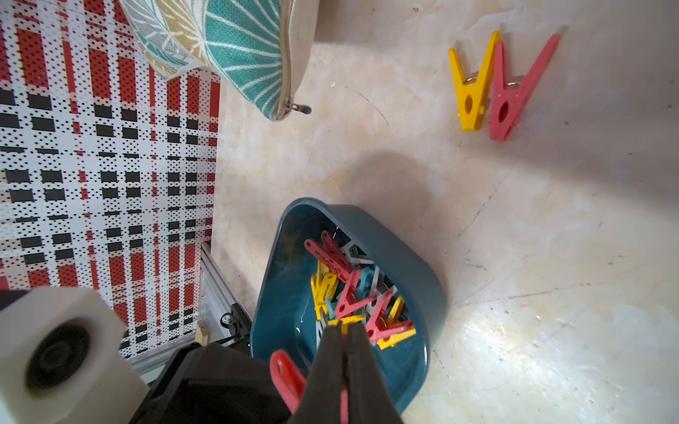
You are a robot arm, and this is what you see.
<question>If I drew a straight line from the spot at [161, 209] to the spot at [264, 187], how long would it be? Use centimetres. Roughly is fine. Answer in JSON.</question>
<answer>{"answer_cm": 31}</answer>
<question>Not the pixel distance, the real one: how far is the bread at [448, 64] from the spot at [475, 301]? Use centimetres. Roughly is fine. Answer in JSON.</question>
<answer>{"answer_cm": null}</answer>
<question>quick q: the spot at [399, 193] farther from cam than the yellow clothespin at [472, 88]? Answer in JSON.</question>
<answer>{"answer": true}</answer>
